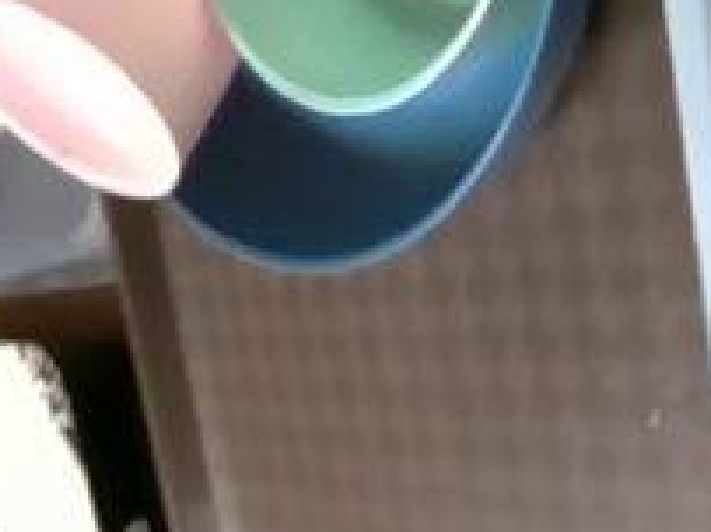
Query: In three-dimensional space, how far apart are the surface at (89, 8) and the surface at (285, 64), in inches?
Result: 2.1 inches
Query: Taking depth into account, what's the distance between the surface at (705, 460) and the surface at (674, 477), in inches?
Result: 0.5 inches
Query: how far is it the surface at (432, 257) to the surface at (145, 82)
Report lengths in inches.
Result: 4.1 inches
Query: Tell me the distance from the viewpoint to the surface at (285, 64). Report lengths in inches.
Result: 12.8 inches
Query: Estimate the distance between the camera and the surface at (688, 432). Report lengths in inches.
Result: 12.0 inches
Query: I need to know which of the surface at (432, 257) and the surface at (89, 8) is farther from the camera.
Result: The surface at (432, 257)
Query: depth from camera for the surface at (145, 82)
Report lengths in inches.
Result: 12.5 inches
